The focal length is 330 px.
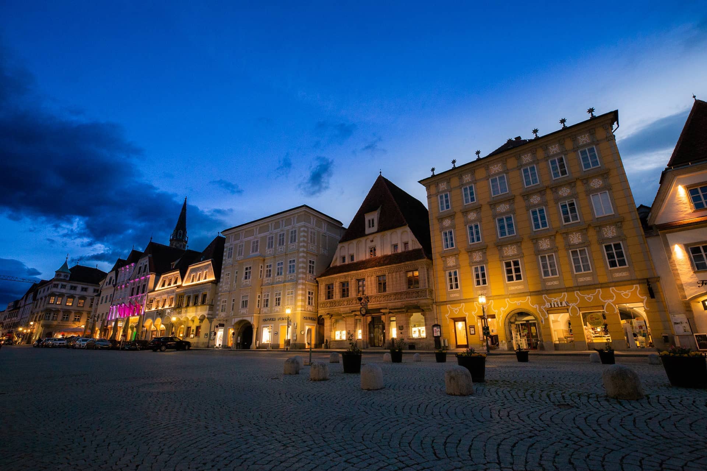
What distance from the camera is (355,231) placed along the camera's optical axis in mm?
40281

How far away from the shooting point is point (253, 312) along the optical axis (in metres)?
42.9

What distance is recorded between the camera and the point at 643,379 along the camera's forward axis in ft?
31.9

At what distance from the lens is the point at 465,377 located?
805cm

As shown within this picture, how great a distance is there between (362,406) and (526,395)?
155 inches

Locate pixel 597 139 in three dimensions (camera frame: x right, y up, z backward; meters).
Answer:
(19.01, 7.49, -25.89)

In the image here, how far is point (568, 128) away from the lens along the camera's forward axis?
88.5 feet

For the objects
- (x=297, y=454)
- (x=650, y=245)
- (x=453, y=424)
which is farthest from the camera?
(x=650, y=245)

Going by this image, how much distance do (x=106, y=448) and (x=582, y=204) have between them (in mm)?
30118

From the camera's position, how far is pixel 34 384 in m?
11.6

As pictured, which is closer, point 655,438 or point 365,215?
point 655,438

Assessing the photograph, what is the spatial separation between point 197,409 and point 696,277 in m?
28.1

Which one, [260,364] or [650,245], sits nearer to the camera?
[260,364]

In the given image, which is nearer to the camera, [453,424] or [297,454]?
[297,454]

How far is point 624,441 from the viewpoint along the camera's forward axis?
181 inches

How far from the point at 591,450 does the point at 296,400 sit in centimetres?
583

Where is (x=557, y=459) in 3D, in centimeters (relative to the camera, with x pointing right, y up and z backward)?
(248, -273, -405)

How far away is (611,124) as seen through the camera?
1010 inches

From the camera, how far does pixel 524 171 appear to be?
28.8 metres

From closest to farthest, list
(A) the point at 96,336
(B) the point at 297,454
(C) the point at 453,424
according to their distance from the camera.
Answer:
(B) the point at 297,454, (C) the point at 453,424, (A) the point at 96,336

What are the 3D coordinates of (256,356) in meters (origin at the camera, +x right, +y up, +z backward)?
(-8.11, -10.08, -27.81)

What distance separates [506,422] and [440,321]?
25028mm

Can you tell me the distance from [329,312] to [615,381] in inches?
1260
